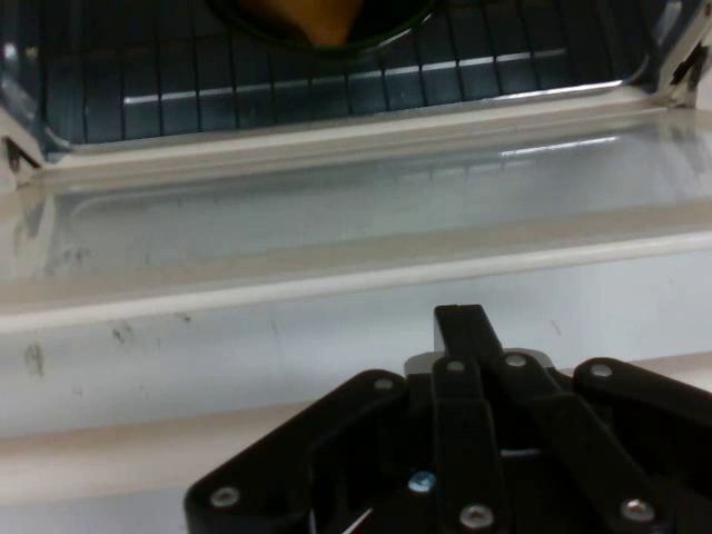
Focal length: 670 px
What's the range from the camera to point (388,391)? Report lengths in centimeters. Leave out the unit.
14.0

What's the depth to point (269,458)? Report lengths in centimeters. Leave out the unit.
11.8

Say whether point (256,485) is located less than 5 cm from the camera that shot this. True or false?
False.

